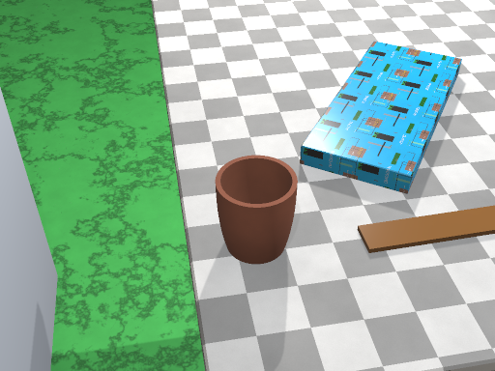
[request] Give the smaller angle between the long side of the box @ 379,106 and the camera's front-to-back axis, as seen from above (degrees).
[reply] 26
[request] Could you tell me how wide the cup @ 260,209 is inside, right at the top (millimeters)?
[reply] 58
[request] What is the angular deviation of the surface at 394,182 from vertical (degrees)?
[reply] 0
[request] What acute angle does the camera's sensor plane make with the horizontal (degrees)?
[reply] 50
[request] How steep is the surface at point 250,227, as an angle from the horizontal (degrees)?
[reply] 87
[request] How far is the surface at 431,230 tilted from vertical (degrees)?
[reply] 90
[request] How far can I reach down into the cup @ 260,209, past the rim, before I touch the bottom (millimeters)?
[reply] 64
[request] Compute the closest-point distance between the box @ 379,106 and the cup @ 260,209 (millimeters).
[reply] 89
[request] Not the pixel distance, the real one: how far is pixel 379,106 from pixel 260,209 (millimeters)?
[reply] 256
